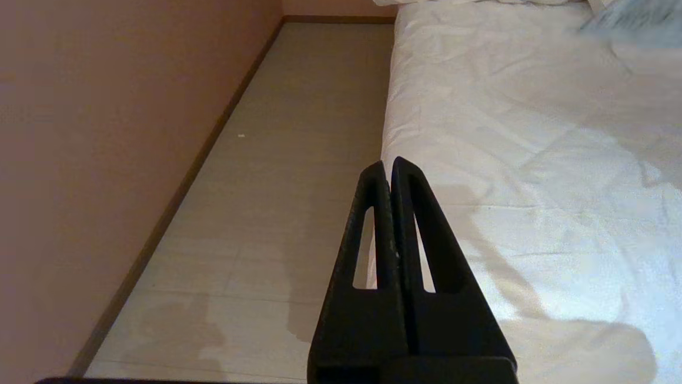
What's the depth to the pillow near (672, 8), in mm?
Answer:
773 millimetres
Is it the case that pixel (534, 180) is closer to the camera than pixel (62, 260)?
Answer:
Yes
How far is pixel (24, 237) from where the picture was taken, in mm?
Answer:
772 millimetres
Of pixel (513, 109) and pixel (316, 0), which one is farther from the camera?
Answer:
Pixel (316, 0)
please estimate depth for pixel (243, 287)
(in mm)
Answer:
1084 millimetres
